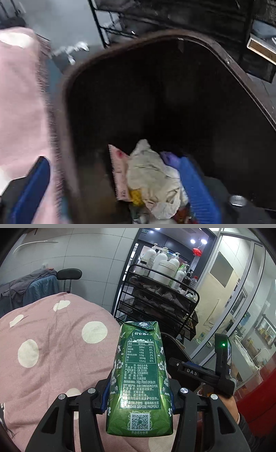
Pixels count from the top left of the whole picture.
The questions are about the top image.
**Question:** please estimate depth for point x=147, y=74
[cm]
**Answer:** 30.8 cm

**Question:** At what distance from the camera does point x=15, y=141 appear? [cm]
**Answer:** 17.3 cm

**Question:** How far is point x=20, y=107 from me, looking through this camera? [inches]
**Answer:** 8.1 in

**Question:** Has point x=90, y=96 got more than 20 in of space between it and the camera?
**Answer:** no

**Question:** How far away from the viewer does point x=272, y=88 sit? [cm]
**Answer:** 94.1 cm

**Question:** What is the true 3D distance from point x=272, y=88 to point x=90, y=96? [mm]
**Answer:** 1020 mm

